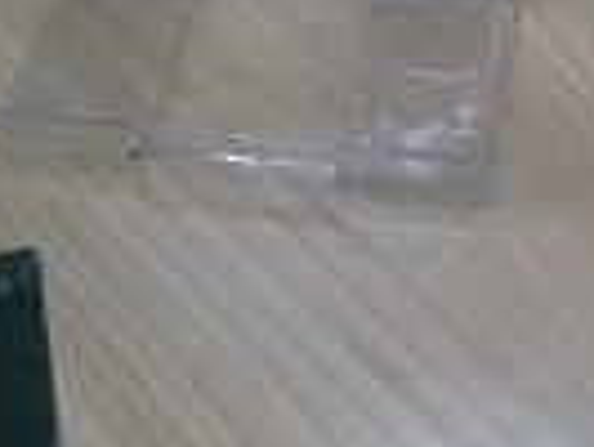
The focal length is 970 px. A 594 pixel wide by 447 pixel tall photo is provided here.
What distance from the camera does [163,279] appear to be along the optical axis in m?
0.253

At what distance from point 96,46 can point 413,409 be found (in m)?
0.152

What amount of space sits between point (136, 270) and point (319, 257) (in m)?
0.047

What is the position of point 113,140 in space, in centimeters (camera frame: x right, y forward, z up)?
(-5.1, 28.0, 2.3)

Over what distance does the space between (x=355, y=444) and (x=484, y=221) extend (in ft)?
0.227

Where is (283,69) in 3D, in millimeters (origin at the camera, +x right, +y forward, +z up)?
(-3, 289, 45)

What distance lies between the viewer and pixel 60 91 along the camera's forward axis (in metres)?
0.293

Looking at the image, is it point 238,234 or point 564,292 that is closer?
point 564,292

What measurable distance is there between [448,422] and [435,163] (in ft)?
0.246

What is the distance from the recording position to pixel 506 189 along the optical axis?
0.256m

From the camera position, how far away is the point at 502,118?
0.886 feet

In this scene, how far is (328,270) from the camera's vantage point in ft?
0.815

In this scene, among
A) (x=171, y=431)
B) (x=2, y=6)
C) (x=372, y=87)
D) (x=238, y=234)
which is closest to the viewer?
(x=171, y=431)

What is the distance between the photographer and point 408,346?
0.768 feet

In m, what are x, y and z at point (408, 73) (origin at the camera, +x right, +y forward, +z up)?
(0.033, 0.283, 0.044)

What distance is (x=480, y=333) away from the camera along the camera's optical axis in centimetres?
23.4

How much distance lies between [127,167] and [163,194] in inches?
0.58

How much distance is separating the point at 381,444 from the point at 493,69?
0.119m

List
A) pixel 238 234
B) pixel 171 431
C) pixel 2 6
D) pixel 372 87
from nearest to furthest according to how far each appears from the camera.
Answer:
pixel 171 431
pixel 238 234
pixel 372 87
pixel 2 6

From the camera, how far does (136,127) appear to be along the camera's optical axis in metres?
0.282

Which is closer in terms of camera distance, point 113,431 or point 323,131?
point 113,431

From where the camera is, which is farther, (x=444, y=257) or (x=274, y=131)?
(x=274, y=131)

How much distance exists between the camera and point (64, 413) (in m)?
0.235
